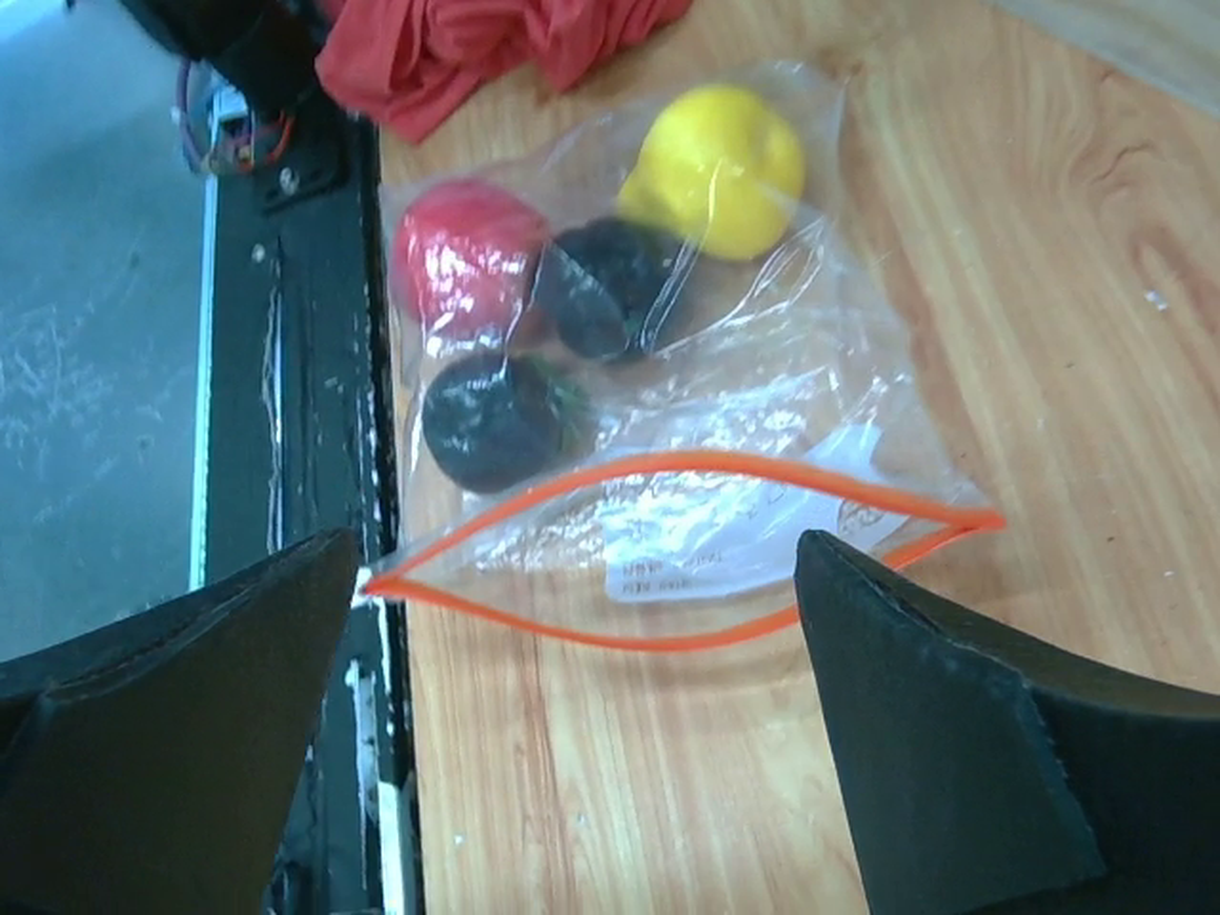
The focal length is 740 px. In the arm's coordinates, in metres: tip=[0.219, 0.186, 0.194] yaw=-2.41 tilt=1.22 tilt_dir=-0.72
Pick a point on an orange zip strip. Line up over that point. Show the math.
Orange zip strip: pixel (752, 630)
Spot straight below the gripper: (728, 633)
Error right in the image ~ 0.009 m
Error up in the image ~ 0.001 m
Image right, in the arm's axes = (cos(yaw), sin(yaw)) = (cos(-2.41), sin(-2.41)) = (-0.744, -0.668)
Image up, in the arm's axes = (-sin(yaw), cos(yaw)) = (0.668, -0.744)
Move = error right * image right + error up * image up = 0.009 * (-0.744, -0.668) + 0.001 * (0.668, -0.744) = (-0.006, -0.007) m
New position = tip + move = (0.219, 0.186) + (-0.006, -0.007) = (0.213, 0.179) m
Length of the move = sqrt((-0.006)**2 + (-0.007)**2) = 0.009 m
Lined up before moving (within 0.02 m)? 0.009 < 0.02, so yes
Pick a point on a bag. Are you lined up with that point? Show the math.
Bag: pixel (658, 370)
Spot straight below the gripper: (728, 633)
Error right in the image ~ -0.027 m
Error up in the image ~ 0.125 m
Image right, in the arm's axes = (cos(yaw), sin(yaw)) = (cos(-2.41), sin(-2.41)) = (-0.744, -0.668)
Image up, in the arm's axes = (-sin(yaw), cos(yaw)) = (0.668, -0.744)
Move = error right * image right + error up * image up = -0.027 * (-0.744, -0.668) + 0.125 * (0.668, -0.744) = (0.104, -0.075) m
New position = tip + move = (0.219, 0.186) + (0.104, -0.075) = (0.323, 0.111) m
Length of the move = sqrt(0.104**2 + (-0.075)**2) = 0.128 m
Lined up (within 0.02 m)? 0.128 >= 0.02, so no
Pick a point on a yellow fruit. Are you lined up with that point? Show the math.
Yellow fruit: pixel (717, 176)
Spot straight below the gripper: (728, 633)
Error right in the image ~ 0.017 m
Error up in the image ~ 0.179 m
Image right, in the arm's axes = (cos(yaw), sin(yaw)) = (cos(-2.41), sin(-2.41)) = (-0.744, -0.668)
Image up, in the arm's axes = (-sin(yaw), cos(yaw)) = (0.668, -0.744)
Move = error right * image right + error up * image up = 0.017 * (-0.744, -0.668) + 0.179 * (0.668, -0.744) = (0.107, -0.145) m
New position = tip + move = (0.219, 0.186) + (0.107, -0.145) = (0.326, 0.041) m
Length of the move = sqrt(0.107**2 + (-0.145)**2) = 0.180 m
Lined up (within 0.02 m)? 0.180 >= 0.02, so no
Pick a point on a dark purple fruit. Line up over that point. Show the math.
Dark purple fruit: pixel (607, 294)
Spot straight below the gripper: (728, 633)
Error right in the image ~ -0.038 m
Error up in the image ~ 0.142 m
Image right, in the arm's axes = (cos(yaw), sin(yaw)) = (cos(-2.41), sin(-2.41)) = (-0.744, -0.668)
Image up, in the arm's axes = (-sin(yaw), cos(yaw)) = (0.668, -0.744)
Move = error right * image right + error up * image up = -0.038 * (-0.744, -0.668) + 0.142 * (0.668, -0.744) = (0.123, -0.080) m
New position = tip + move = (0.219, 0.186) + (0.123, -0.080) = (0.342, 0.106) m
Length of the move = sqrt(0.123**2 + (-0.080)**2) = 0.147 m
Lined up before moving (within 0.02 m)? 0.147 >= 0.02, so no
